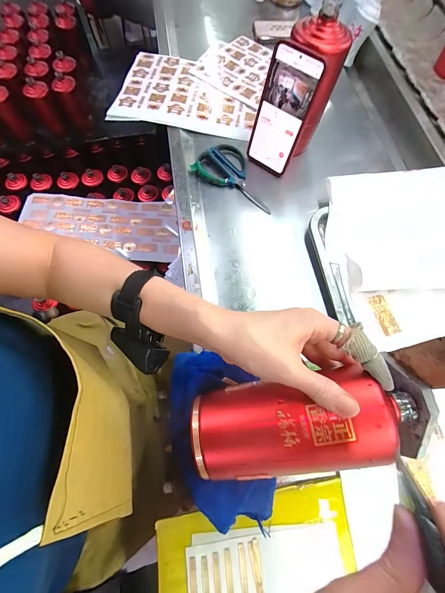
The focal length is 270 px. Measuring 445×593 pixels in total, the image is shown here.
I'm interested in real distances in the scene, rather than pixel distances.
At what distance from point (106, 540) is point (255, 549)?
213 millimetres

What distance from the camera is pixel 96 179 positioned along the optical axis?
101.7 cm

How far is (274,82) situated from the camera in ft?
1.325

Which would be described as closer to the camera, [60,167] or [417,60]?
[417,60]

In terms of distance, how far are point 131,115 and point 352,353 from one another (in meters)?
0.573

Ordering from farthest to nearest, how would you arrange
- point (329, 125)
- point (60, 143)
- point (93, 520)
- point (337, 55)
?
point (60, 143), point (329, 125), point (337, 55), point (93, 520)

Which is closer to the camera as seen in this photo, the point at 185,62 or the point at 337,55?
the point at 337,55

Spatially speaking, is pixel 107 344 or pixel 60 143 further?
pixel 60 143

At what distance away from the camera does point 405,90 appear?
1.858 ft

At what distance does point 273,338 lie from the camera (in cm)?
22.1

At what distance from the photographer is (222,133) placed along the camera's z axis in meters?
0.534

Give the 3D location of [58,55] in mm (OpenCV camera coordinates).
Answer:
(-544, -804, 903)

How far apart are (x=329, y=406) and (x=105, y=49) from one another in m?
1.849

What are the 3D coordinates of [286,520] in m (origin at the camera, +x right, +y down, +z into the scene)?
(0.071, 0.247, 0.298)

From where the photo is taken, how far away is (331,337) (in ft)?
0.776

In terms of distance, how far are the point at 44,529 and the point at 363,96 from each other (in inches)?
37.98

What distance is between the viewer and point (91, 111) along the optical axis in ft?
3.186

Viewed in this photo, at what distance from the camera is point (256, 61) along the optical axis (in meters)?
0.629

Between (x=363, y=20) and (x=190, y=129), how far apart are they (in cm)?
48.7

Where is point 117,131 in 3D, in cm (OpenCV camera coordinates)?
(-39.7, -62.7, 102.8)

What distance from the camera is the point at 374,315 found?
39.6cm

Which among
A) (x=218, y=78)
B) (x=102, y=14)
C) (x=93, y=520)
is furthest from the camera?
(x=102, y=14)

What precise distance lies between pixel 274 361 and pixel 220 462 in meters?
0.109
